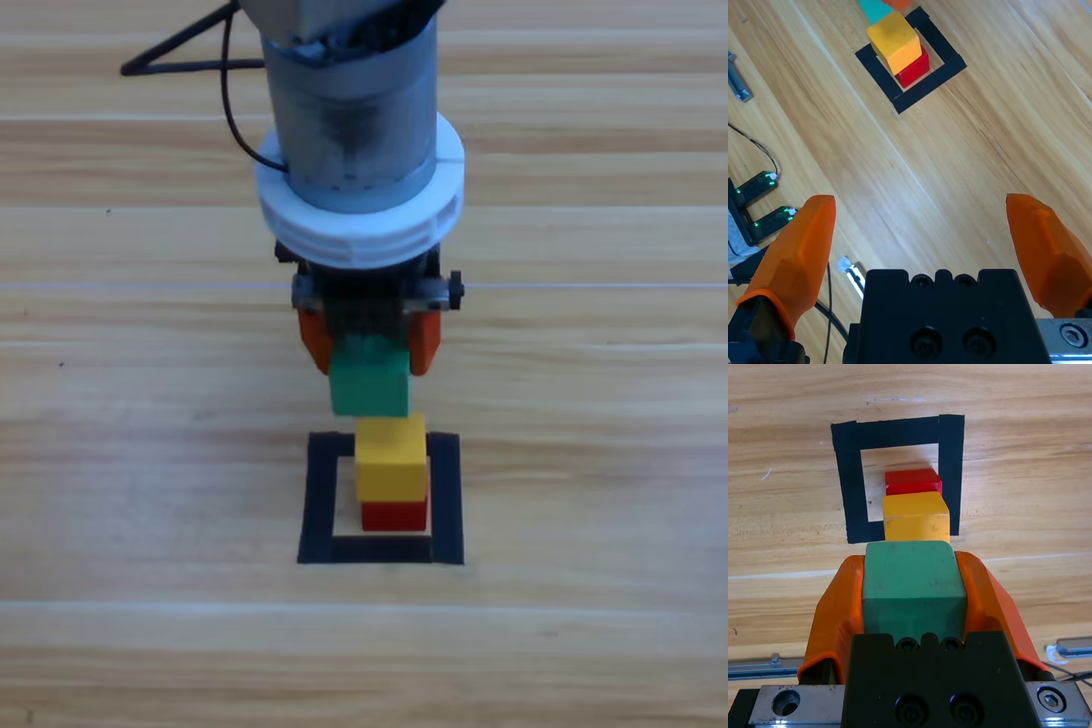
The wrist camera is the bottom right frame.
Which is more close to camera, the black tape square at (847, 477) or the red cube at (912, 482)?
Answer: the red cube
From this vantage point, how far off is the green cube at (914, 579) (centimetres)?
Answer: around 11.5 cm
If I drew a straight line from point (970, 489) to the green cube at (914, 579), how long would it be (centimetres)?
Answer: around 16.3 cm
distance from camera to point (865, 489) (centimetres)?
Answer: around 25.1 cm
